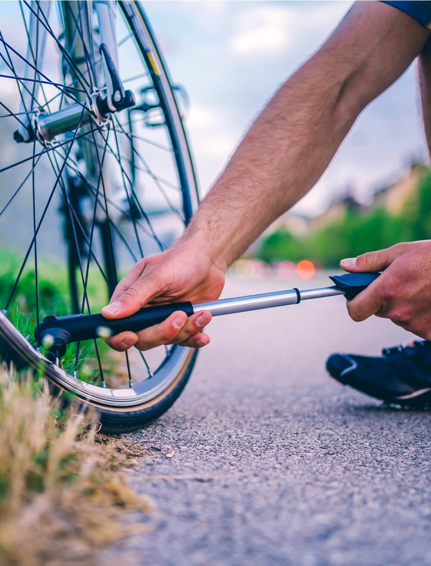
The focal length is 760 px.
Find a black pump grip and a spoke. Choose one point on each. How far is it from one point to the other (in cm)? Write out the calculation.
Black pump grip: pixel (104, 324), depth ≈ 72.8 cm
Spoke: pixel (80, 263), depth ≈ 84.4 cm
Gap in the image plane ≈ 7.5 cm
Depth gap = 84.4 - 72.8 = 11.6 cm
Distance = √(gap in the image plane² + depth gap²) = √(7.5² + 11.6²) = 13.8 cm
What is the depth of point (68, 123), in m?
0.845
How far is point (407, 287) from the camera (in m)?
0.797
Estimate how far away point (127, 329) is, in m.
0.744
